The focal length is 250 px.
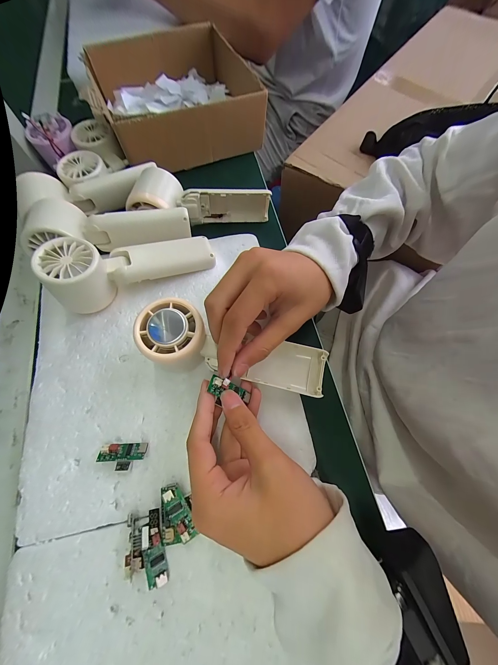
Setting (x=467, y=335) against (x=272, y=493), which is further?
(x=467, y=335)

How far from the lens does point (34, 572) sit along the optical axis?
0.183 meters

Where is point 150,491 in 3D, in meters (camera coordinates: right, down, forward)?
(-0.082, 0.132, 0.205)

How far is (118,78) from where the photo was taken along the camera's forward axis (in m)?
0.377

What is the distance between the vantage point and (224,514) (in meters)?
0.147

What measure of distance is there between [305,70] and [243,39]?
15.9 cm

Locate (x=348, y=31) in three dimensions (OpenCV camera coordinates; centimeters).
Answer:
(21.1, -63.9, 52.4)

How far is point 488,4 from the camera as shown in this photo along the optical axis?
96.1 cm

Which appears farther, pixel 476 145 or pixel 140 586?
pixel 476 145

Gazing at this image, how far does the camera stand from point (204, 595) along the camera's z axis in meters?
0.181

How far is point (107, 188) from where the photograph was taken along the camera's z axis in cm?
29.3

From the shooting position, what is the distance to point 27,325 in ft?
0.878

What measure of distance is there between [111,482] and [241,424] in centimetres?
12.8

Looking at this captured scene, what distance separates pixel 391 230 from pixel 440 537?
283mm

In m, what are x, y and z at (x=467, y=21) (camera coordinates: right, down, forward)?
(0.489, -0.696, 0.553)

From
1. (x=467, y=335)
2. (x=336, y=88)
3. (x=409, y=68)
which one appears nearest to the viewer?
(x=467, y=335)

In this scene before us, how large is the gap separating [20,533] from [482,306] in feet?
1.340

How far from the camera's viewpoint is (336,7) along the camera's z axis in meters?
0.517

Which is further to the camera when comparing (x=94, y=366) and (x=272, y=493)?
(x=94, y=366)

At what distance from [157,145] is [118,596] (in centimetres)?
45.6

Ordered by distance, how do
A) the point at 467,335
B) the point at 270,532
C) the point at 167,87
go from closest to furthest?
the point at 270,532 → the point at 467,335 → the point at 167,87

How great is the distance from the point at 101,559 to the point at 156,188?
368 millimetres

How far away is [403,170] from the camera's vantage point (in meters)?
0.264
